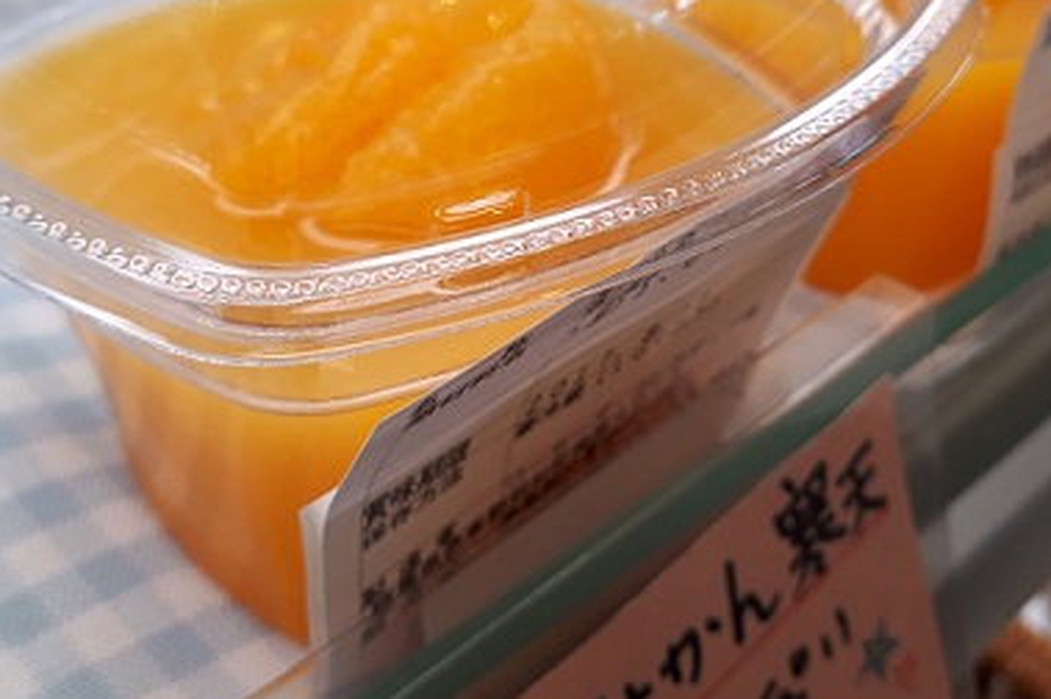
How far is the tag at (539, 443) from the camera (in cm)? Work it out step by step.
Edge pixels: (304, 576), (844, 185)
Real span ≈ 7.0 cm
Span in the image = √((844 - 304)² + (576 - 185)²) = 667 px
Focal length ≈ 1280 px
Distance from the camera = focal length × real span / span in the image = 1280 × 7.0 / 667 = 13.4 cm
